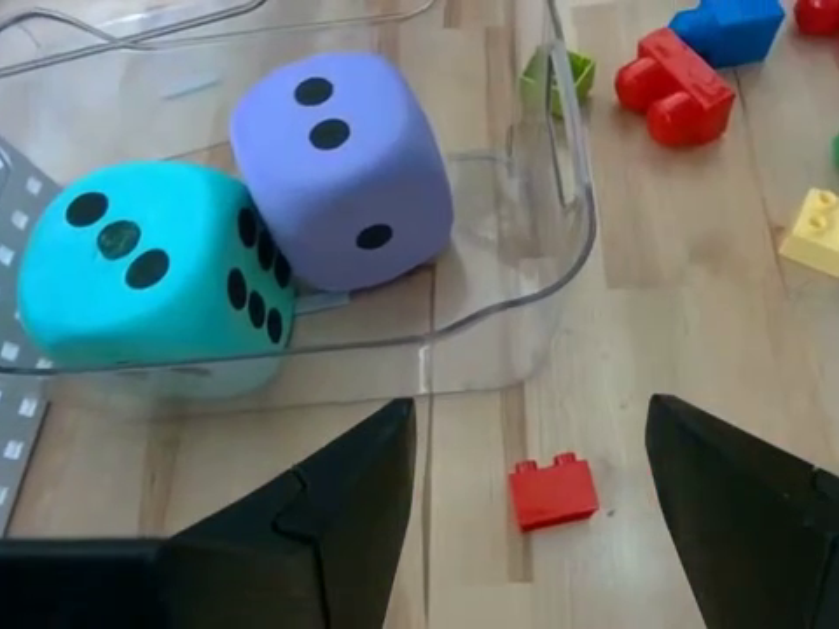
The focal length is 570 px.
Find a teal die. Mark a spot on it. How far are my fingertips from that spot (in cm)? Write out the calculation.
Where the fingertips would meet: pixel (536, 419), depth: about 11.0 cm
Teal die: pixel (154, 282), depth: about 20.7 cm
Ahead = object depth - fingertip depth = 20.7 - 11.0 = 9.7 cm
Right of the fingertips: about -13.1 cm
Down from the fingertips: about -3.3 cm
Total distance = sqrt(ahead^2 + right^2 + down^2) = sqrt(9.7^2 + (-13.1)^2 + (-3.3)^2) = 16.6 cm
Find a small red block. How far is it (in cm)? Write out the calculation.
Location: (551, 490)
Edge pixels: (512, 499), (590, 482)
Apparent size = sqrt((590 - 512)^2 + (499 - 482)^2) = 80 px
True size: about 3.1 cm
Distance = focal length * true size / apparent size = 570 * 3.1 / 80 = 22.1 cm
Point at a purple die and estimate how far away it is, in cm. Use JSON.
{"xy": [336, 151], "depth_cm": 22.9}
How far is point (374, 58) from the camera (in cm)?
25.3
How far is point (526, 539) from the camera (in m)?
0.239
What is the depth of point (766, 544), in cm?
6.8
